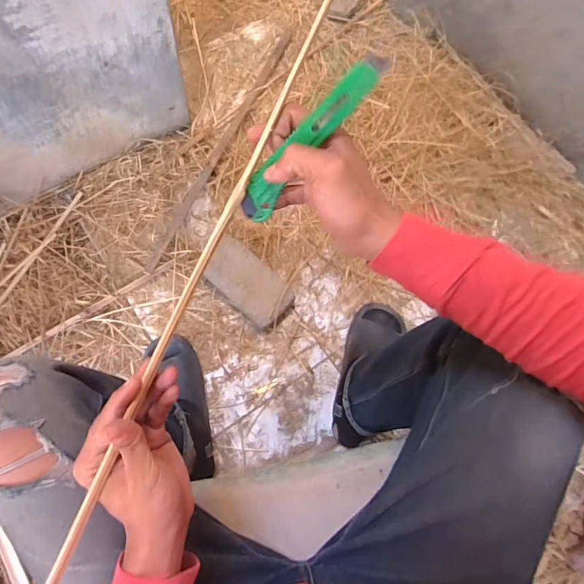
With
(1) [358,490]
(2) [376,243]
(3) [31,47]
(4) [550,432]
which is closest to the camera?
(2) [376,243]

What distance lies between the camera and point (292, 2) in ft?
4.072

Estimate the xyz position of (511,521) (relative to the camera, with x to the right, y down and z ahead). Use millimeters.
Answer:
(203, 217, 435)

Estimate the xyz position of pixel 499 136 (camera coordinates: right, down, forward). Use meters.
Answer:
(0.498, -0.381, 1.101)

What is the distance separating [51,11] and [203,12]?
68.8 cm

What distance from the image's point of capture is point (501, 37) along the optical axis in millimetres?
1083

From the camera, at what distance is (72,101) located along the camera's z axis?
79.4 centimetres

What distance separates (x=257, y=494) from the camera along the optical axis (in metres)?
0.583

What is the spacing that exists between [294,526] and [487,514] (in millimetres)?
250

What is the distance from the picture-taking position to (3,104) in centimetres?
70.8

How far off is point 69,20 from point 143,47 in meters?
0.156

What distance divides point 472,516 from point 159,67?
92.7cm

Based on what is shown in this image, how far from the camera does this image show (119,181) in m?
0.985

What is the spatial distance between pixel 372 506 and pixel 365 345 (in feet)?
1.451

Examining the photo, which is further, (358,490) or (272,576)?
(358,490)

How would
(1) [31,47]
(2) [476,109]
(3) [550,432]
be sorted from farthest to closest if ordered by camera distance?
(2) [476,109] → (1) [31,47] → (3) [550,432]

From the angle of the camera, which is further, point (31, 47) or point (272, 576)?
point (31, 47)

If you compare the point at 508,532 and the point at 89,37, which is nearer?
the point at 508,532

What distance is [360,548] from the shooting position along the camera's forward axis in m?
0.491

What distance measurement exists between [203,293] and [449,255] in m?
0.685

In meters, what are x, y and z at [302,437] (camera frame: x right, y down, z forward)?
(0.015, 0.297, 0.889)

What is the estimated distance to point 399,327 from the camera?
0.916m

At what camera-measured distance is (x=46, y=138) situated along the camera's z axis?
0.818 metres
